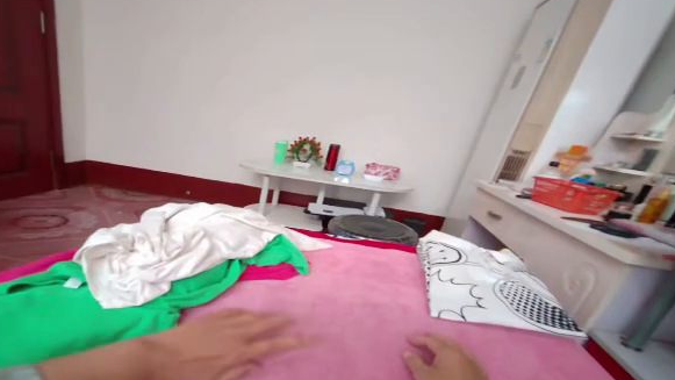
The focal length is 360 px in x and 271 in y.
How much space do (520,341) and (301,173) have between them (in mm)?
1843

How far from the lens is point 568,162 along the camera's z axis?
5.000 feet

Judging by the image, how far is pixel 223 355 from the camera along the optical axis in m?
0.319

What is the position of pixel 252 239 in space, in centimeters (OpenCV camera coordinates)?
(-15.8, 12.3, 64.3)

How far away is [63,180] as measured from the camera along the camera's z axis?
2.789 meters

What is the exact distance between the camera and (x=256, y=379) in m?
0.348

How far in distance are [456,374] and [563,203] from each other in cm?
97.8

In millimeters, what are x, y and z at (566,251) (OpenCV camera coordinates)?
(546, 200, 869)

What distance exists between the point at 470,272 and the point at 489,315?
0.127m

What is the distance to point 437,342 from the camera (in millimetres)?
429

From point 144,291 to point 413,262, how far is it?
523mm

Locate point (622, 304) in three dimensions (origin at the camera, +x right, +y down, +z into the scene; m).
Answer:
(0.553, 0.297, 0.701)

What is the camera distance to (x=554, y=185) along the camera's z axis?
3.998 feet

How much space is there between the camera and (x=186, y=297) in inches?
17.57

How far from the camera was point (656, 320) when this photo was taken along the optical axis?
671 mm

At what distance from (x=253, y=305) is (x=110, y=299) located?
0.184m

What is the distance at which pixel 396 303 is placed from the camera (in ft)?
1.838

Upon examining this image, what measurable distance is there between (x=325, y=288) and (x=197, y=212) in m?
0.308
